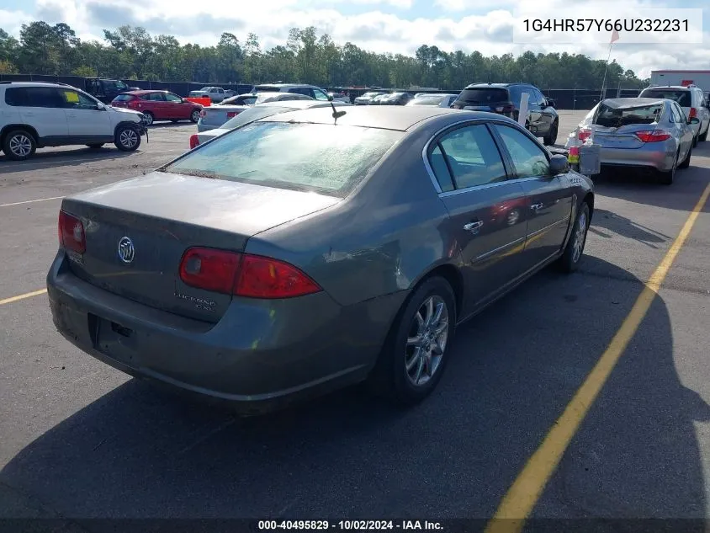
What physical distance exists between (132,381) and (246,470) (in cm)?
121

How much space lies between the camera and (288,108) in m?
9.45

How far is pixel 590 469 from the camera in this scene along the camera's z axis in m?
3.01

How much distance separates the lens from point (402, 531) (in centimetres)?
259

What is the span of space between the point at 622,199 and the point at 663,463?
26.0 ft

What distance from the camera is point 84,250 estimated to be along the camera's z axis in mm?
3245

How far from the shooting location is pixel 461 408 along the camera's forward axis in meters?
3.56

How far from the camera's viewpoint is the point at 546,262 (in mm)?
5314

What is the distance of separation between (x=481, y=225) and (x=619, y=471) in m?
1.62

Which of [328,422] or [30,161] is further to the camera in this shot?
[30,161]

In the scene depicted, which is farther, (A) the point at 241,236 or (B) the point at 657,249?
(B) the point at 657,249

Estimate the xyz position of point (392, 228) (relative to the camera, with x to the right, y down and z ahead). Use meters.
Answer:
(0.19, -0.19, 3.17)

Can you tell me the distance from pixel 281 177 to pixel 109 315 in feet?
3.82

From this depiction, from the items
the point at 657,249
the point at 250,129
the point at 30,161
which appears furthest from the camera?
the point at 30,161

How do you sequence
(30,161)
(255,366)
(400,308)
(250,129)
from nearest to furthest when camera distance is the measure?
(255,366) → (400,308) → (250,129) → (30,161)

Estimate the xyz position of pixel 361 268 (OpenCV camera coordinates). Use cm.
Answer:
(3, 1, 295)

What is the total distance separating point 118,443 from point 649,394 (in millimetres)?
3024

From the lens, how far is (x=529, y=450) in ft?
10.4

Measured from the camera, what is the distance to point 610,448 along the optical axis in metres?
3.18

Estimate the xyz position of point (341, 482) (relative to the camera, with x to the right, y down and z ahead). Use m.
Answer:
(-0.06, 1.00, 2.88)

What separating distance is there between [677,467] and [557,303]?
94.4 inches

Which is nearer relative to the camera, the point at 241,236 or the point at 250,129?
the point at 241,236

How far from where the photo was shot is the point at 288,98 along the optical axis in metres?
15.8
